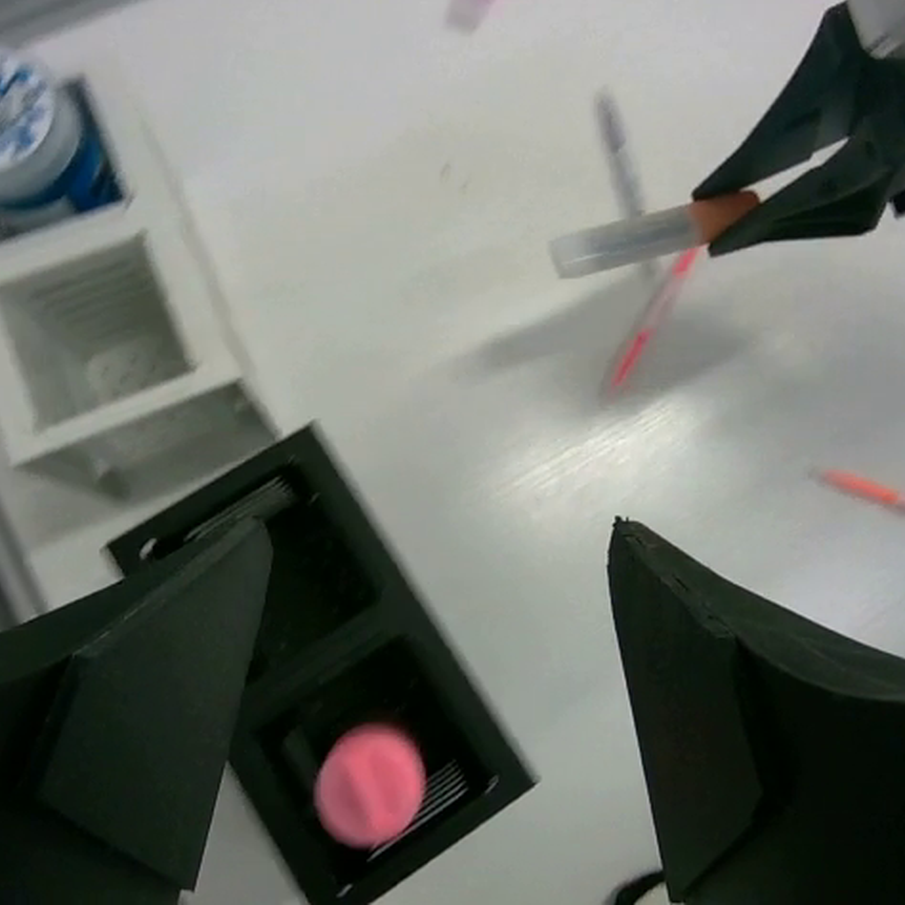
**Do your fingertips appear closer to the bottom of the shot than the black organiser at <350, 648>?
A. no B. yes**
A. no

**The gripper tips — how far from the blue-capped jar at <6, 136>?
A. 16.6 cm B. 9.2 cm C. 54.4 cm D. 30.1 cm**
D. 30.1 cm

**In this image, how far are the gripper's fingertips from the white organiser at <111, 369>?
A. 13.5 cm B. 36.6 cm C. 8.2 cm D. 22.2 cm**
B. 36.6 cm

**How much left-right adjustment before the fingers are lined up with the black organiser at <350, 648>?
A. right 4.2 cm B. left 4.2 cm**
B. left 4.2 cm

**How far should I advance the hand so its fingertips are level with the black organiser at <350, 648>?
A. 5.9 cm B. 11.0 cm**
A. 5.9 cm

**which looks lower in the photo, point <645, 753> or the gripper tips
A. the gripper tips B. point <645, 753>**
B. point <645, 753>

